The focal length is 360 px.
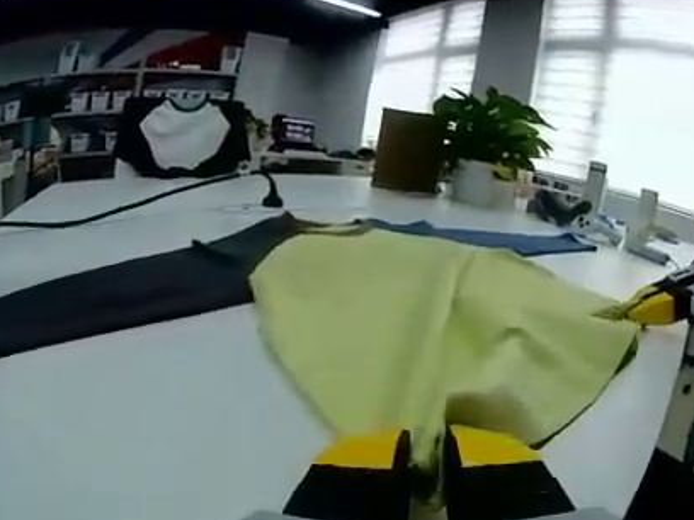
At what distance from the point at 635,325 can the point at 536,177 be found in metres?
0.904

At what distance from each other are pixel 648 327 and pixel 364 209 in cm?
50.9

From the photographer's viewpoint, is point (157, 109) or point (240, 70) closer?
point (157, 109)

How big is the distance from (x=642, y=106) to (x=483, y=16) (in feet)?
5.793

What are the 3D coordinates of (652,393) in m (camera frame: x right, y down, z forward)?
(0.188, 0.087, 0.153)

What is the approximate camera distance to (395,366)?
17.4cm

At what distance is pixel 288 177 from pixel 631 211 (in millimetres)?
2101

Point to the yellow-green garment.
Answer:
(438, 311)

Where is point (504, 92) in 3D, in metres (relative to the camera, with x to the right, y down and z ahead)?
(1.238, -1.425, 2.540)

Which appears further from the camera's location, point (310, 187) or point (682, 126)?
point (682, 126)

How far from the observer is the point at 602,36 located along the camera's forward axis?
1736 mm

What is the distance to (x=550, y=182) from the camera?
98.4 centimetres

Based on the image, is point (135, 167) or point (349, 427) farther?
point (135, 167)

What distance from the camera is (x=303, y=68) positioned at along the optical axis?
16.365 ft

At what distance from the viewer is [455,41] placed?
3.014m

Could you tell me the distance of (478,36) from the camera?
269.8cm

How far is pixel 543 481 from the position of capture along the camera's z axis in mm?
61

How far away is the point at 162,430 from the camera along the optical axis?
126 millimetres

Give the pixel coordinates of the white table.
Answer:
[97, 429]
